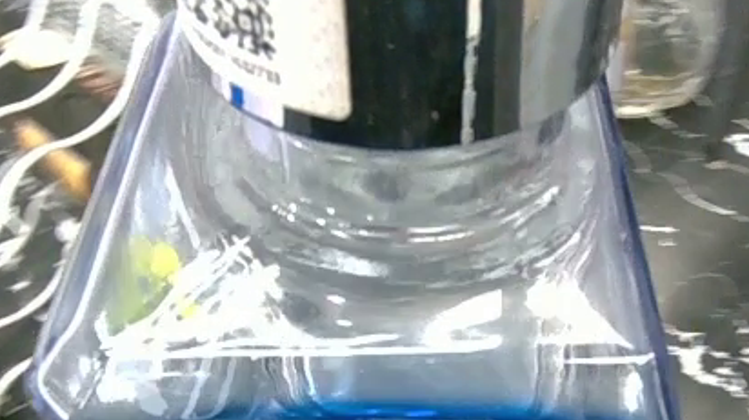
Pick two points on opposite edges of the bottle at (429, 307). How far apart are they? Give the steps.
True size ≈ 5.3 cm
Endpoints: (51, 307), (655, 307)
Size in the image = 655 - 51 = 604 px
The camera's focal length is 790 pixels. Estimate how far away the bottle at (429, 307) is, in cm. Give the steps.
Distance = focal length * true size / size in the image = 790 * 5.3 / 604 = 6.9 cm
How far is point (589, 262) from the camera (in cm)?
7.0
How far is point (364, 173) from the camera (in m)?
0.066
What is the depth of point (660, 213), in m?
0.427
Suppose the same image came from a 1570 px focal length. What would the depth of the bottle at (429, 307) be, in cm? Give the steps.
Distance = focal length * true size / size in the image = 1570 * 5.3 / 604 = 13.8 cm
